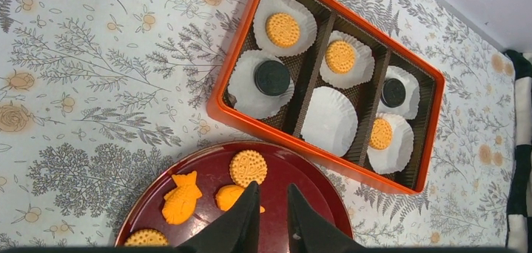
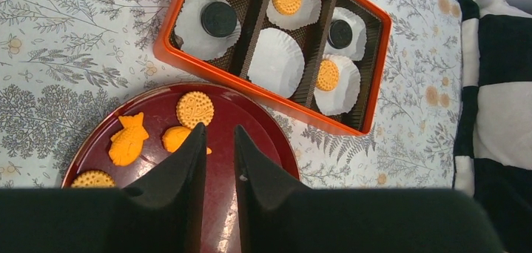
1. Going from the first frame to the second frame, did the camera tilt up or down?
Down
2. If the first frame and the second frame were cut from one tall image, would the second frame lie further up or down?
Down
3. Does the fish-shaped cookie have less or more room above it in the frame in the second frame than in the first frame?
Less
